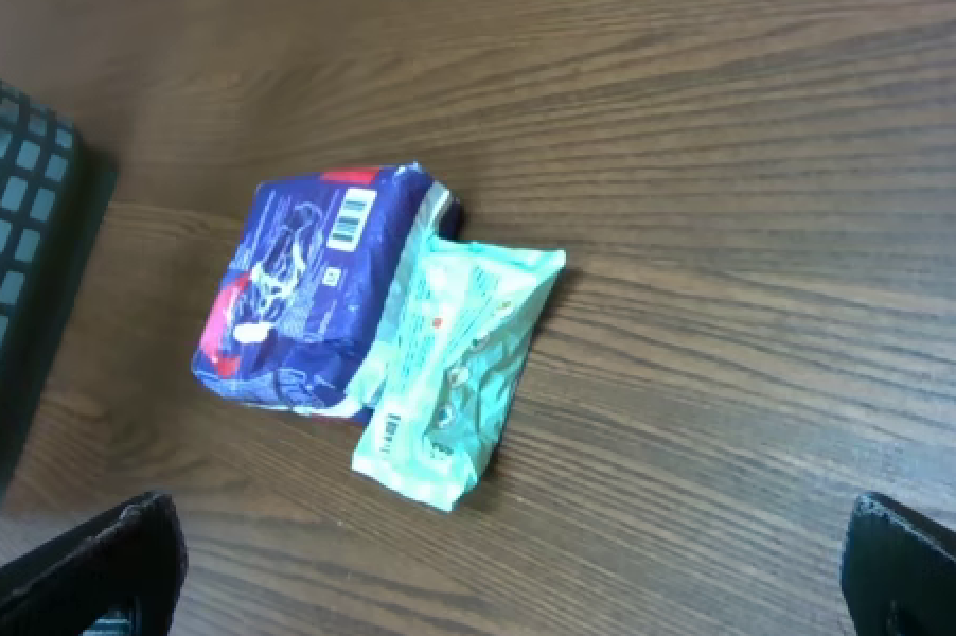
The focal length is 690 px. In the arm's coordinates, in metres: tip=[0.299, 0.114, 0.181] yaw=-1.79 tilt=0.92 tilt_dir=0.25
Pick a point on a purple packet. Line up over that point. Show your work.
Purple packet: at (299, 327)
Where the gripper would land: (777, 536)
Gap right in the picture ≈ -0.201 m
Gap up in the picture ≈ 0.093 m
Picture right, in the arm's axes = (cos(yaw), sin(yaw)) = (cos(-1.79), sin(-1.79)) = (-0.217, -0.976)
Picture up, in the arm's axes = (-sin(yaw), cos(yaw)) = (0.976, -0.217)
Move = gap right · picture right + gap up · picture up = -0.201 · (-0.217, -0.976) + 0.093 · (0.976, -0.217) = (0.134, 0.176) m
Target = tip + move = (0.299, 0.114) + (0.134, 0.176) = (0.433, 0.290) m
Length of the move = √(0.134² + 0.176²) = 0.221 m
Already lined up (within 0.02 m)? 0.221 ≥ 0.02, so no
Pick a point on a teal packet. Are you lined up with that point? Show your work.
Teal packet: at (480, 289)
Where the gripper would land: (777, 536)
Gap right in the picture ≈ -0.113 m
Gap up in the picture ≈ 0.106 m
Picture right, in the arm's axes = (cos(yaw), sin(yaw)) = (cos(-1.79), sin(-1.79)) = (-0.217, -0.976)
Picture up, in the arm's axes = (-sin(yaw), cos(yaw)) = (0.976, -0.217)
Move = gap right · picture right + gap up · picture up = -0.113 · (-0.217, -0.976) + 0.106 · (0.976, -0.217) = (0.128, 0.087) m
Target = tip + move = (0.299, 0.114) + (0.128, 0.087) = (0.427, 0.201) m
Length of the move = √(0.128² + 0.087²) = 0.155 m
Lined up (within 0.02 m)? 0.155 ≥ 0.02, so no
